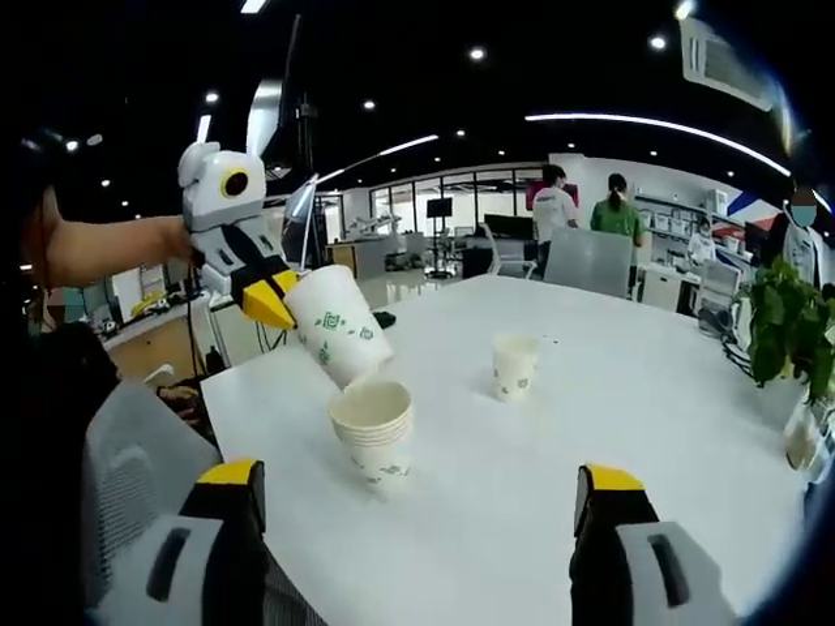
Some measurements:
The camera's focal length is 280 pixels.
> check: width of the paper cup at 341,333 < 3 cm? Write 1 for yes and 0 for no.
0
